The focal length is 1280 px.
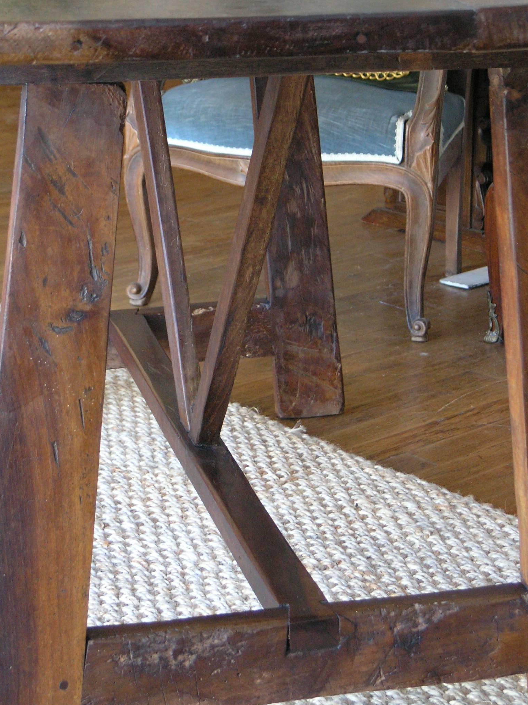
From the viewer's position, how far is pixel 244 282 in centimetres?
130

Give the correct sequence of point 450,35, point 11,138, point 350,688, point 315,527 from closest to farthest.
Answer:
point 450,35 → point 350,688 → point 315,527 → point 11,138

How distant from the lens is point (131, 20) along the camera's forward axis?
76 centimetres

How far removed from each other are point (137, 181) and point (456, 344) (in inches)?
23.4

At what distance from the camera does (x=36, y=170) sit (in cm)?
87

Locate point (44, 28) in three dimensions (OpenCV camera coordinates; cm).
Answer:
(-13, -19, 74)

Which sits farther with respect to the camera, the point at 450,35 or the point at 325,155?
the point at 325,155

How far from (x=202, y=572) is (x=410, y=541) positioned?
242 millimetres

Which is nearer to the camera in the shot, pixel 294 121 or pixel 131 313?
pixel 294 121

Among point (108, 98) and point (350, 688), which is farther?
point (350, 688)

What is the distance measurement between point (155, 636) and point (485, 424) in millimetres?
900

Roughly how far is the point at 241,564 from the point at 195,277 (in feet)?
4.09

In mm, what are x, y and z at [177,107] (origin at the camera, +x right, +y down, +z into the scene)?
(-143, -403, 2094)

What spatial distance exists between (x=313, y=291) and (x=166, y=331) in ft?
0.68

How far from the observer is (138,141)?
1850 mm

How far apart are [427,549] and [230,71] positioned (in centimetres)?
73

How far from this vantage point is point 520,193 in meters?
0.95

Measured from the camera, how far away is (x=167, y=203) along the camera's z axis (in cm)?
139

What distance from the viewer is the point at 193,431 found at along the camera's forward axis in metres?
1.40

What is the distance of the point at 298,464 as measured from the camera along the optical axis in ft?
5.41

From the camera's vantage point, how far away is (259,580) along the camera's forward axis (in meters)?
1.12

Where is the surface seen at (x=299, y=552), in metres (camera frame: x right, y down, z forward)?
(0.04, 0.22, 1.41)

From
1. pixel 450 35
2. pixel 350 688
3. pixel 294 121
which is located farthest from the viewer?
pixel 294 121
